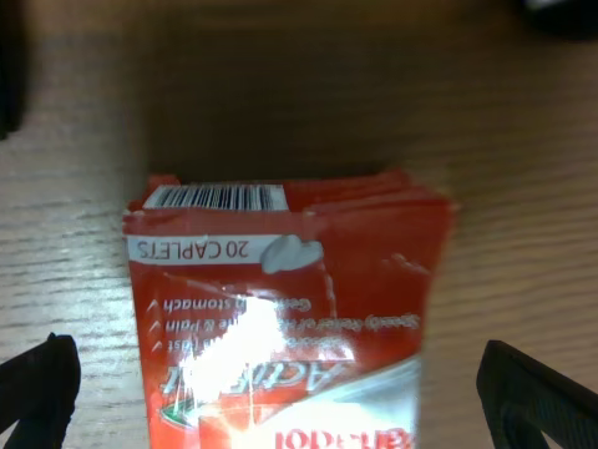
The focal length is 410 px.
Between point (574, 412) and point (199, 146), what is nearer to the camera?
point (574, 412)

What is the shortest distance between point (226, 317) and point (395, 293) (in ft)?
0.118

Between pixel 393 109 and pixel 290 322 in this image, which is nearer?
pixel 290 322

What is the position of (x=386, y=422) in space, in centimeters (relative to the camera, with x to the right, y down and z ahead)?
(2.1, 4.7, 9.6)

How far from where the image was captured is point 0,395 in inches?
2.61

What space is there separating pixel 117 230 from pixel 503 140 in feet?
0.371

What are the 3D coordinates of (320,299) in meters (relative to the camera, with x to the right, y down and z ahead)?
(0.004, 0.016, 0.085)

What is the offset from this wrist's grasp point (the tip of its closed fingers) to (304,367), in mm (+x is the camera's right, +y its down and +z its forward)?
(6, -3, -6)

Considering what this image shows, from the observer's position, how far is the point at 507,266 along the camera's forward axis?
132mm

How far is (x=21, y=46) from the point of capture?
0.308ft

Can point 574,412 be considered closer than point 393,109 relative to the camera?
Yes

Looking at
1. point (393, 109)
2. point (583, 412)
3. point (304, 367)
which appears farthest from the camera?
point (393, 109)

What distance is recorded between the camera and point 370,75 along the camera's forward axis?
108 millimetres

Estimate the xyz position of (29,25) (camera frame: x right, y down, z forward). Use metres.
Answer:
(-0.065, -0.048, 0.093)

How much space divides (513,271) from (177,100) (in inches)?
4.50

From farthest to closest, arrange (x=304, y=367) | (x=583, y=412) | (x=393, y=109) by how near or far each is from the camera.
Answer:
(x=393, y=109)
(x=304, y=367)
(x=583, y=412)

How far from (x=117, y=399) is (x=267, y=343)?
7.2cm

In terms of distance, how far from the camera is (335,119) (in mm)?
110

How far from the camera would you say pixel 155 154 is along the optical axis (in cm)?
10.6

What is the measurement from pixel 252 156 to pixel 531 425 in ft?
0.285

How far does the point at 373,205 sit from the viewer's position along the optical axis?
0.284 feet

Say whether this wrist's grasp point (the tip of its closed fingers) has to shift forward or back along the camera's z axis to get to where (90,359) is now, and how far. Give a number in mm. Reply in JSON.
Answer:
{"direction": "forward", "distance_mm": 27}

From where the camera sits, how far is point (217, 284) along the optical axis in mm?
81

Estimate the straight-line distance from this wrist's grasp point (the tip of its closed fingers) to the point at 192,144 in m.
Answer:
0.062

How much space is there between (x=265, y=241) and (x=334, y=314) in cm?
2.2

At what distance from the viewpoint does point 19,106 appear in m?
0.098

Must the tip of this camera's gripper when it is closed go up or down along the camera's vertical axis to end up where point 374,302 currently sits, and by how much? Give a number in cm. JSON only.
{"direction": "up", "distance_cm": 1.8}
